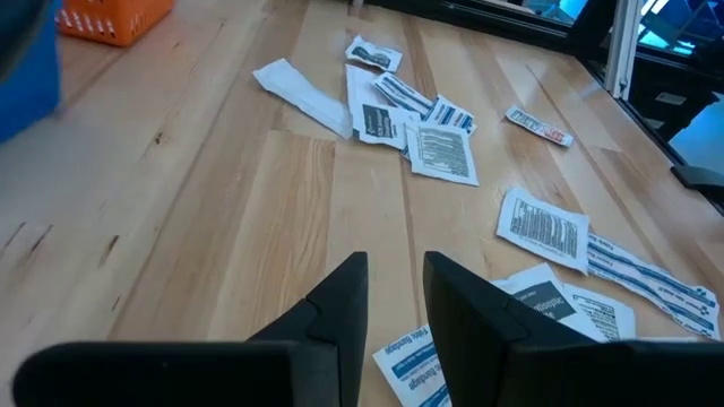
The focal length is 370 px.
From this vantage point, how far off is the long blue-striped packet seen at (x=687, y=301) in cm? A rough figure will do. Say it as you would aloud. Twenty-one centimetres.
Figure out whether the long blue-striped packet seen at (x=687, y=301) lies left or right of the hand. Right.
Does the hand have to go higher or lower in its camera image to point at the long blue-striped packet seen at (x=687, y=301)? Down.
